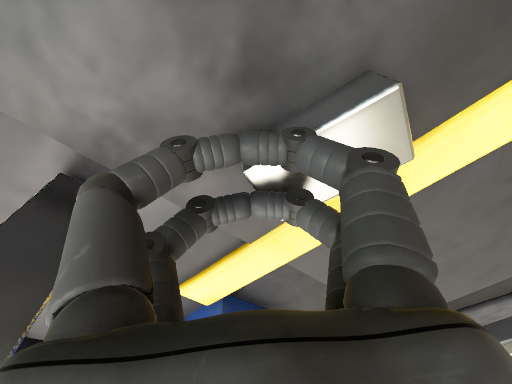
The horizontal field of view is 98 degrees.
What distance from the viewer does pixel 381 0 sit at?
4.29 inches

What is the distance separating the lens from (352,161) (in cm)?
7.8

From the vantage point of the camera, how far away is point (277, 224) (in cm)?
20.0

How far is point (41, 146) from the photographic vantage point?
0.15 m

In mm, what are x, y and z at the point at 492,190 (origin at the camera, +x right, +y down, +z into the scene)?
(204, -1, 193)

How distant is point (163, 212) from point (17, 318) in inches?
4.04

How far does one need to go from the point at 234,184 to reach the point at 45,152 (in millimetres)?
130

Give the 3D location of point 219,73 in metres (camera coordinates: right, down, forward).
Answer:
(-0.020, -0.065, 0.123)

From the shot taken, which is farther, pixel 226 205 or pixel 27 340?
pixel 27 340

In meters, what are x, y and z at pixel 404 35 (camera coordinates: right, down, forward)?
(0.079, -0.083, 0.118)

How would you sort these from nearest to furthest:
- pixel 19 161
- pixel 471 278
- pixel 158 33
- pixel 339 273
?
pixel 339 273, pixel 158 33, pixel 19 161, pixel 471 278

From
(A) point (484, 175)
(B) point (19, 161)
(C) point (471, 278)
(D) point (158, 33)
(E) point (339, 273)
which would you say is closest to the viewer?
(E) point (339, 273)

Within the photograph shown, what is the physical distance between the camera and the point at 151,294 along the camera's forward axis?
5.3 centimetres

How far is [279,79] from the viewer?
12.7 centimetres

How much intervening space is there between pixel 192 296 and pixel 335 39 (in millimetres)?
269

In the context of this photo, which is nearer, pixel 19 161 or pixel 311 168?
pixel 311 168

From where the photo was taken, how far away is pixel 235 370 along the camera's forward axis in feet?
0.09

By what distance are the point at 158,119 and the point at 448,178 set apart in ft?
0.73

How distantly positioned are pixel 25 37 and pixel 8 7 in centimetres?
1.1

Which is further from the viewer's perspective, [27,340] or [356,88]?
[27,340]

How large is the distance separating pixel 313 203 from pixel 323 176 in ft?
0.10

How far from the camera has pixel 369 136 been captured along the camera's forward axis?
118mm

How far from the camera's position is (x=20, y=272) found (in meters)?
0.11
